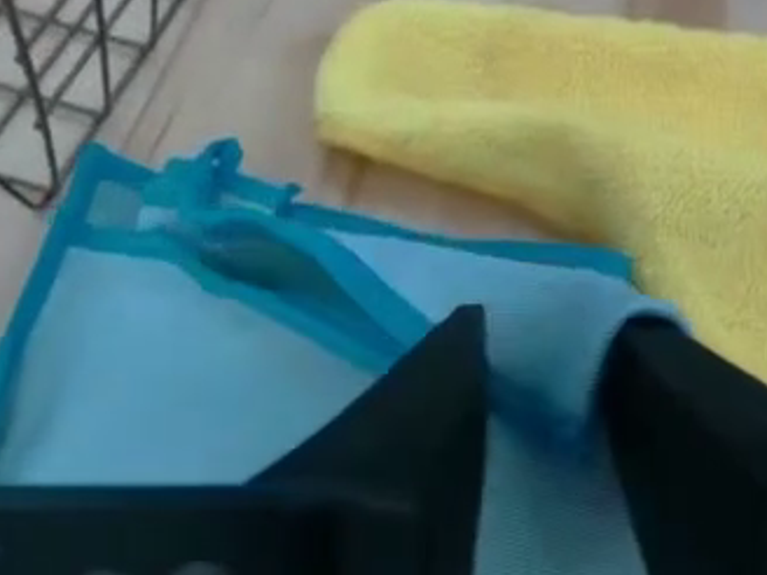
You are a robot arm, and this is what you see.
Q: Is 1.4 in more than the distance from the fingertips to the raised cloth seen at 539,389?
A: Yes
